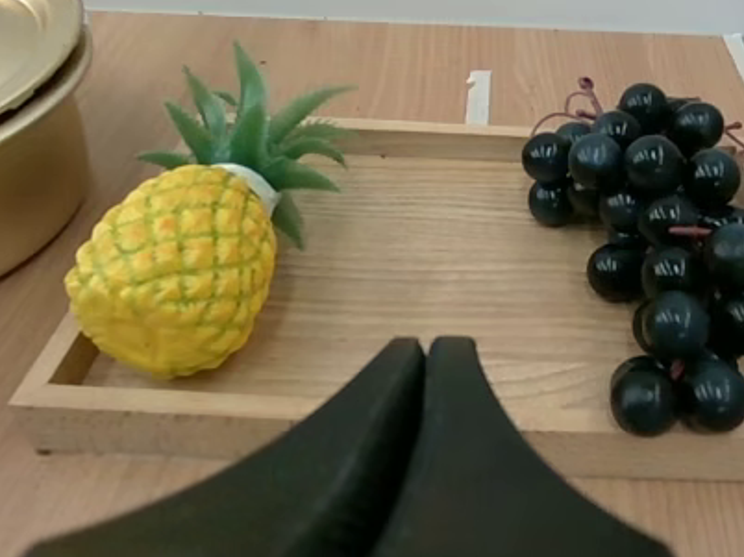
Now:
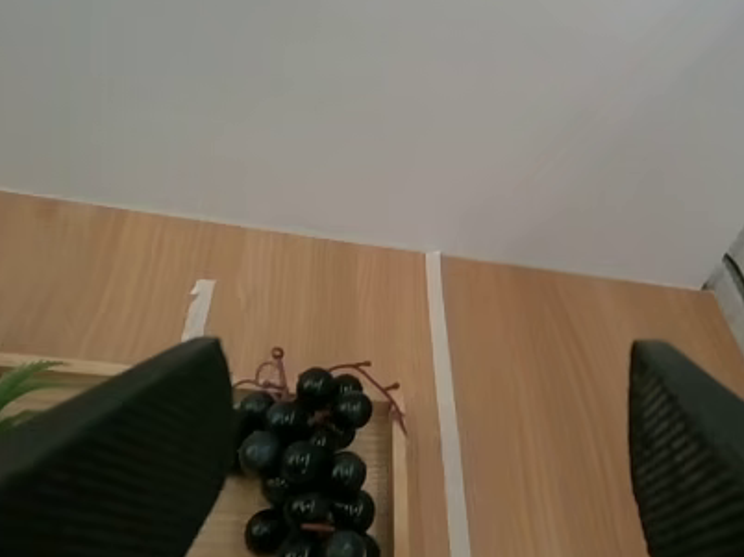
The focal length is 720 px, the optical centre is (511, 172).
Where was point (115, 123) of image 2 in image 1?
out of view
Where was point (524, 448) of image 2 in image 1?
out of view
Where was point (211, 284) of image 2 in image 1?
[487, 73]
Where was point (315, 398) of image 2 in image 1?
[646, 117]
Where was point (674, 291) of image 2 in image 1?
out of view
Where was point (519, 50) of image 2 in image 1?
out of view
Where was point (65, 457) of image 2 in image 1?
on the gripper
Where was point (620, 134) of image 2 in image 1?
out of view
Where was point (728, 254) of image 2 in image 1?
out of view
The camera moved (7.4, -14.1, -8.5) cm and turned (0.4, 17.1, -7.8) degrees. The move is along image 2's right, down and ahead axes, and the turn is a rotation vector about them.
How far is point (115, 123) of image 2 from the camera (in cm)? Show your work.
Same point in image 1: out of view, so can't triangulate
Estimated depth ≈ 47.0 cm
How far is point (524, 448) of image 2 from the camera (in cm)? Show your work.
Same point in image 1: out of view, so can't triangulate
Estimated depth ≈ 46.6 cm
